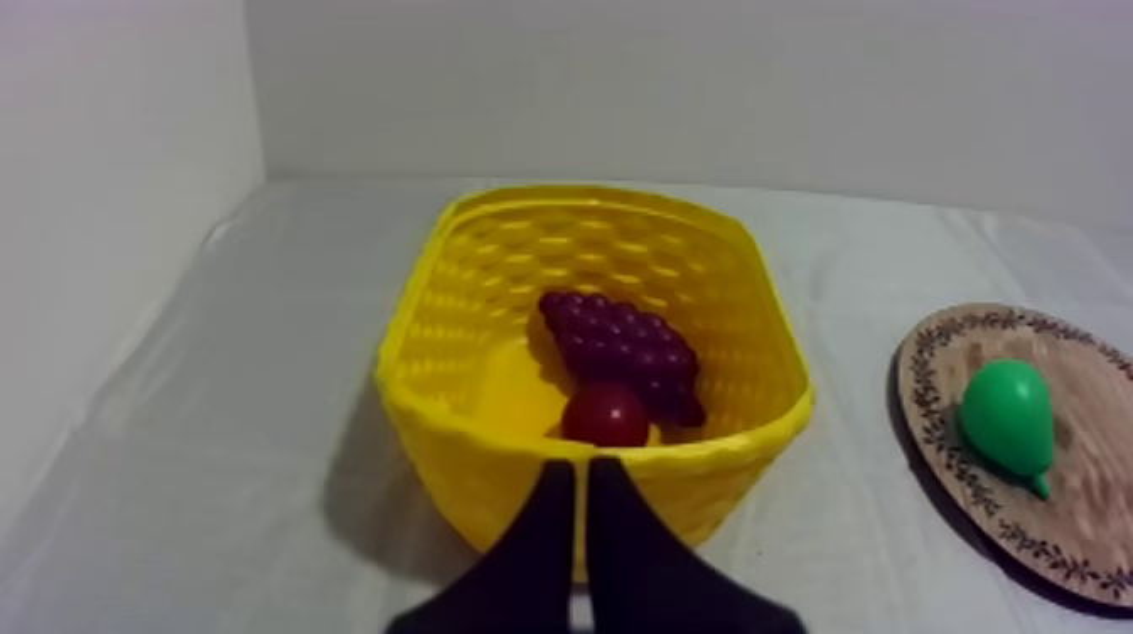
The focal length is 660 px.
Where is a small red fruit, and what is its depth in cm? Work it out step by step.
Location: (604, 413)
Endpoints: (562, 414), (648, 414)
Apparent span = 648 − 562 = 86 px
Real span ≈ 4.7 cm
Depth = focal length × real span ÷ apparent span = 660 × 4.7 ÷ 86 = 36.1 cm
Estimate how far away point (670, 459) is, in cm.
23.5
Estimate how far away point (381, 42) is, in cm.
62.0
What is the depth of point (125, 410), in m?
0.40
